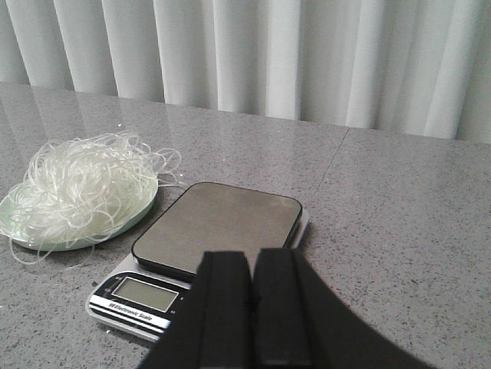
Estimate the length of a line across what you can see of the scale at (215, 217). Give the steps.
Actual size ~ 21.6 cm
Edges: (93, 317), (277, 194)
Size in pixels = sqrt((277 - 93)**2 + (317 - 194)**2) = 221 px
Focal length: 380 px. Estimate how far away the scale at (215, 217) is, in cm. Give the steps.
Depth = focal length * actual size / size in pixels = 380 * 21.6 / 221 = 37.1 cm
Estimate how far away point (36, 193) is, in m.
0.424
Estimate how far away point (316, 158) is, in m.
0.578
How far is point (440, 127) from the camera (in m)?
0.640
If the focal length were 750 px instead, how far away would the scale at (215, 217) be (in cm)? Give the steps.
Depth = focal length * actual size / size in pixels = 750 * 21.6 / 221 = 73.3 cm
